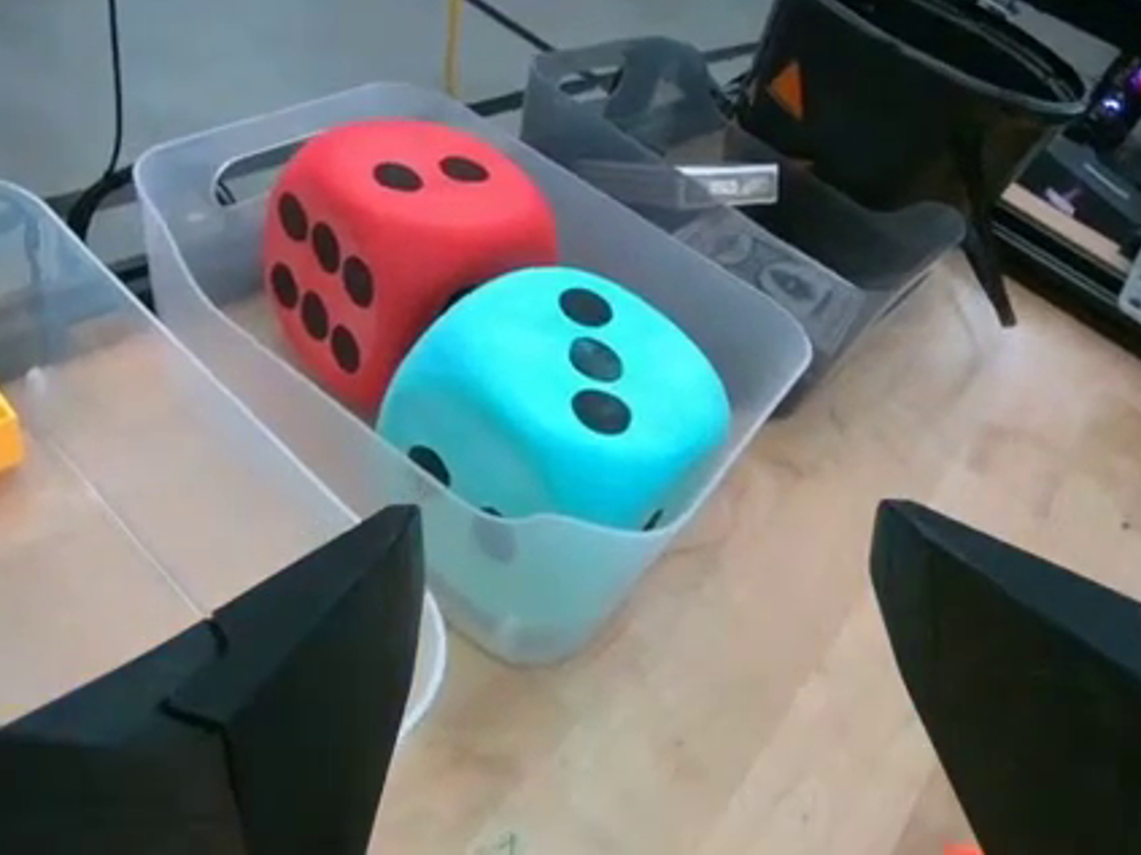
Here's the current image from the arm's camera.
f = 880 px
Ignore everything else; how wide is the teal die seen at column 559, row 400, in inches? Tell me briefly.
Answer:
Maybe 3.3 inches.
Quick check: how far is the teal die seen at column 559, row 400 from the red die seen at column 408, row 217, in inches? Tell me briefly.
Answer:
Roughly 3.3 inches in a straight line.
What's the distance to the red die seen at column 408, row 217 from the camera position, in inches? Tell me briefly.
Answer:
About 10.7 inches.
